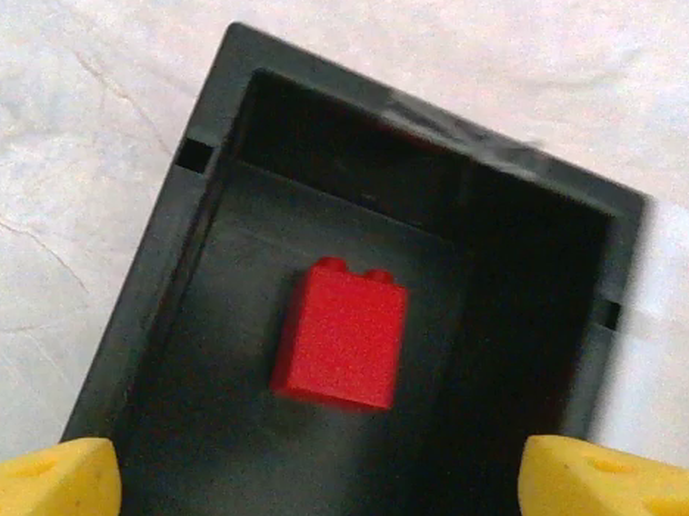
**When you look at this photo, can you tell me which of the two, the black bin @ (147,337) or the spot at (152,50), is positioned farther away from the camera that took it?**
The spot at (152,50) is further away.

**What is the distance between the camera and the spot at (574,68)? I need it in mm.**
Close to 250 millimeters.

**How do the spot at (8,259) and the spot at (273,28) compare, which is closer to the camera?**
The spot at (8,259) is nearer.

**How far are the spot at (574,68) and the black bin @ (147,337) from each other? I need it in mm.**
Around 213 millimeters, point to point.

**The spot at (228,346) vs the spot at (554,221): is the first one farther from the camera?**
yes

